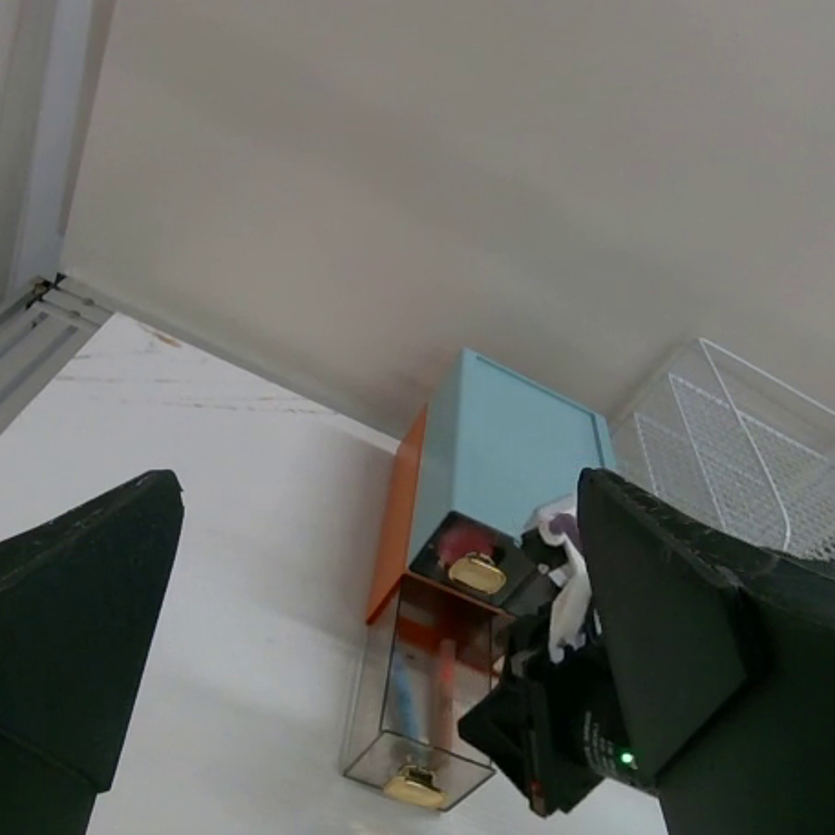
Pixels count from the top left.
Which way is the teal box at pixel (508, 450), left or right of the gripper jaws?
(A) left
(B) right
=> (B)
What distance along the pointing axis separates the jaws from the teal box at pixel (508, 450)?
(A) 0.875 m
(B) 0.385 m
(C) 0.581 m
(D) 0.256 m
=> (D)
